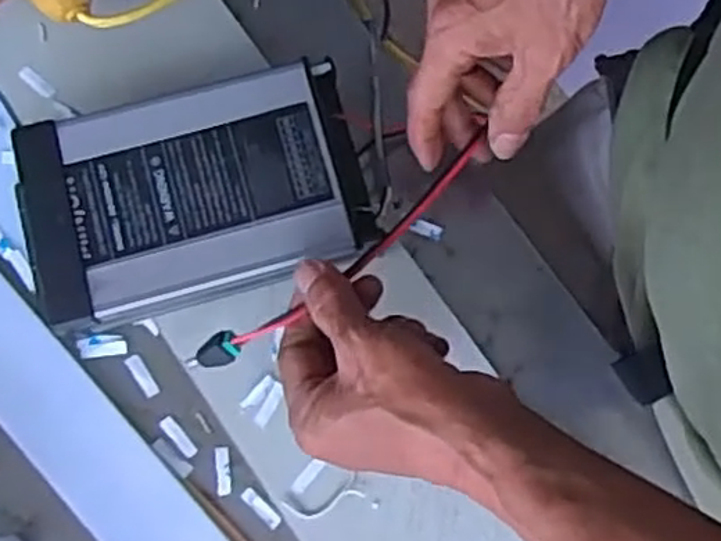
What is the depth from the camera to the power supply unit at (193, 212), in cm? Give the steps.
Edges: (24, 237), (358, 161)
Physical size across the view ~ 18.8 cm
Size in pixels = sqrt((358 - 24)**2 + (237 - 161)**2) = 343 px
Focal length ~ 900 px
Distance from the camera = focal length * physical size / size in pixels = 900 * 18.8 / 343 = 49.3 cm
